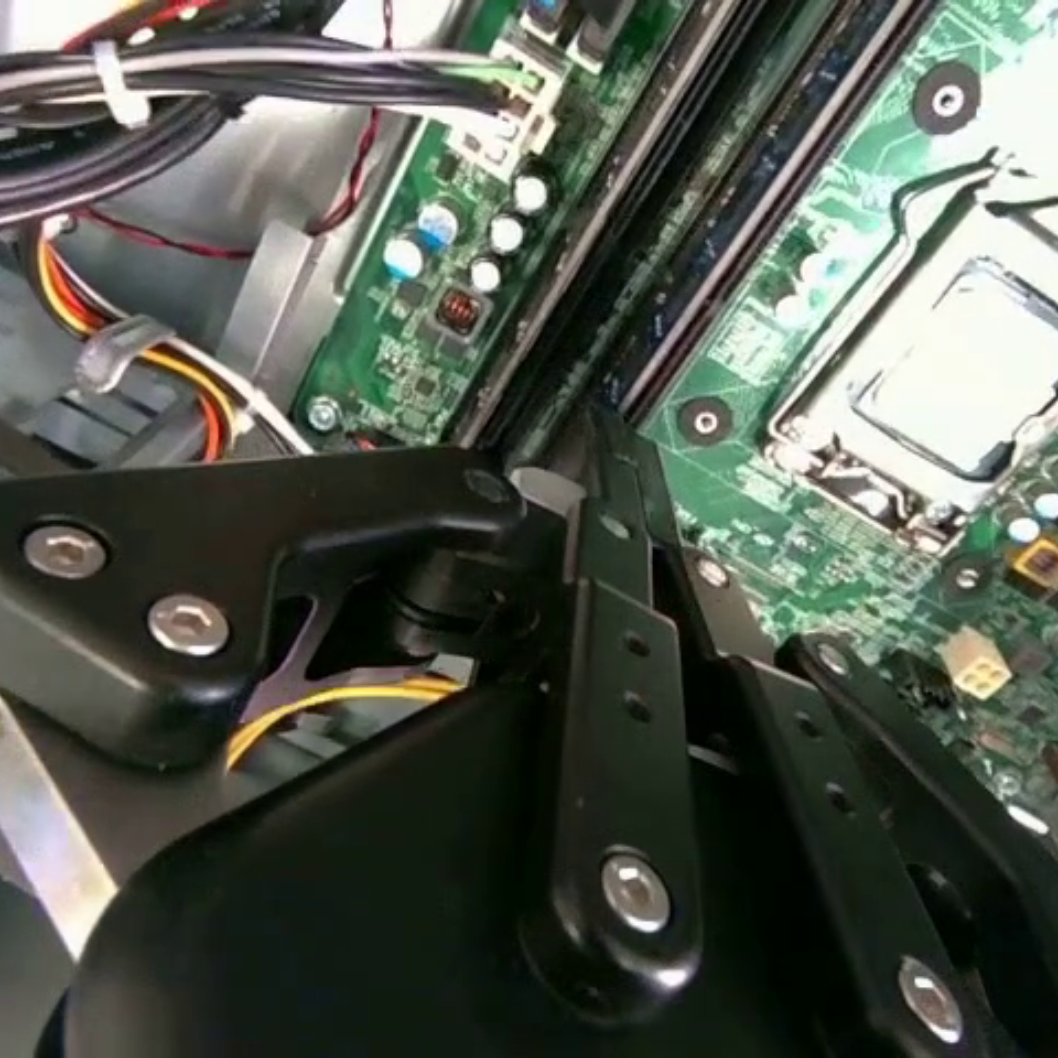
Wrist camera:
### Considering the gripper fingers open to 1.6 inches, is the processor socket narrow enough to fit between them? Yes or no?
no

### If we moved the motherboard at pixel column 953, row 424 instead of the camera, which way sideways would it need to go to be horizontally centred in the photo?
left

